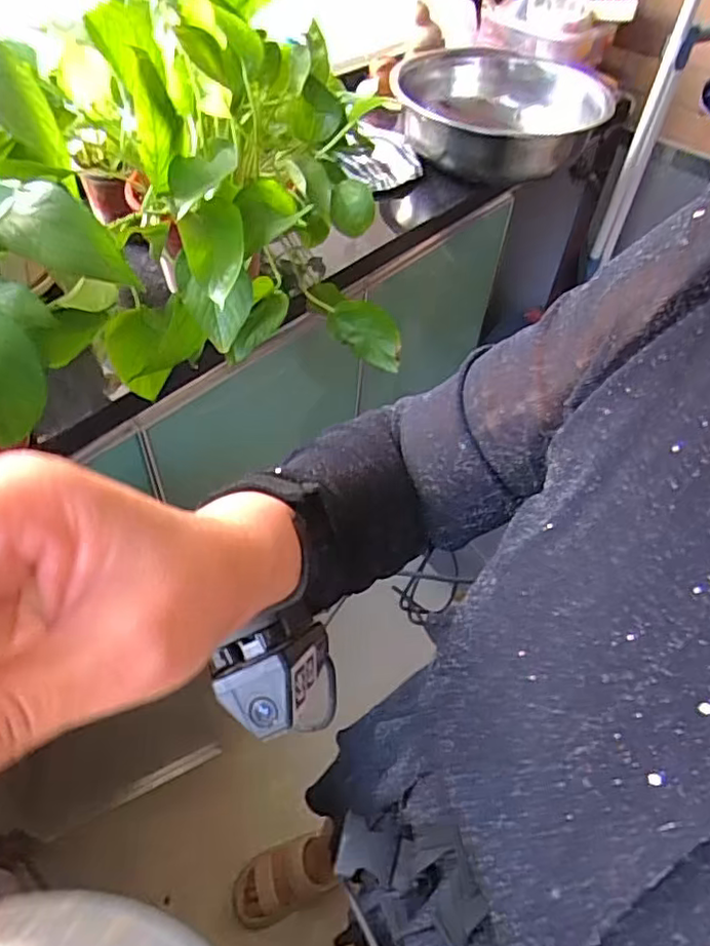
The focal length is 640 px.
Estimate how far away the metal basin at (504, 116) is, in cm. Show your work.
Edge pixels: (393, 69), (612, 119)
Real size ≈ 39.2 cm
Size in the image = sqrt((612 - 393)^2 + (119 - 69)^2) = 225 px
Depth = focal length * real size / size in the image = 640 * 39.2 / 225 = 111.5 cm
